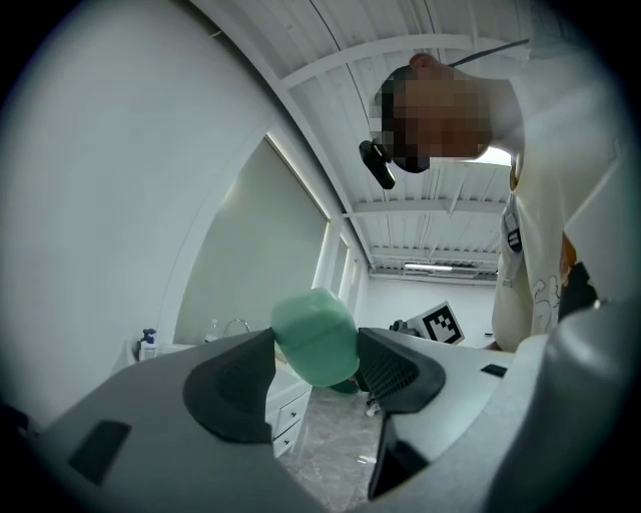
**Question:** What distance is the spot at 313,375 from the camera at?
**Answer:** 9.3 cm

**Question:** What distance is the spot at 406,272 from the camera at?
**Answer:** 363.7 cm

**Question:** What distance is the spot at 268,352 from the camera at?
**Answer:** 8.2 cm

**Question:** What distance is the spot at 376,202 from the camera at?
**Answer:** 216.0 cm

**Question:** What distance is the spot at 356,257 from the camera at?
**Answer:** 311.7 cm

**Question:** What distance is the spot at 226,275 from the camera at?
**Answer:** 98.3 cm

